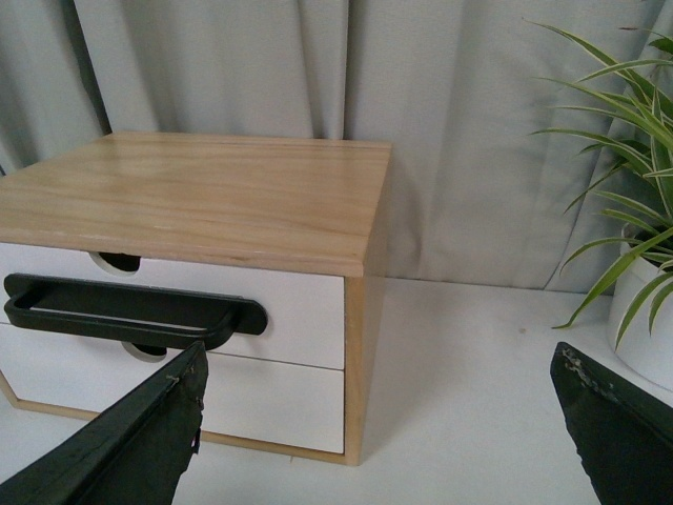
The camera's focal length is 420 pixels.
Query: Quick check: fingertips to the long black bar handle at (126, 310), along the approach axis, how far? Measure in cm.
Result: Approximately 15.8 cm
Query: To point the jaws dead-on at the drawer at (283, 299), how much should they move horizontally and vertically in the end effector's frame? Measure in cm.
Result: Left by 4.4 cm; down by 9.2 cm
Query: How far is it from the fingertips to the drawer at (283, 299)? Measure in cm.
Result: Approximately 18.0 cm
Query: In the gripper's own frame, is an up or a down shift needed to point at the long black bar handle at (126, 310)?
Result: Down
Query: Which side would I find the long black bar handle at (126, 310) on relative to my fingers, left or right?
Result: Left
